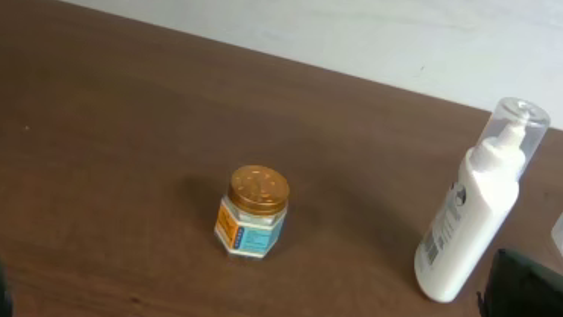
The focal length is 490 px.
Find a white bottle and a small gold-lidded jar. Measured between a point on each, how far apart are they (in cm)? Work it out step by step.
White bottle: at (481, 196), depth ≈ 28.1 cm
Small gold-lidded jar: at (252, 214), depth ≈ 30.3 cm
Difference across the image ≈ 13.2 cm
Depth difference = 30.3 − 28.1 = 2.2 cm
Total distance = √(difference across the image² + depth difference²) = √(13.2² + 2.2²) = 13.4 cm
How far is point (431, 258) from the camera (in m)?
0.32
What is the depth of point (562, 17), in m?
0.56
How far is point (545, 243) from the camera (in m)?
0.40
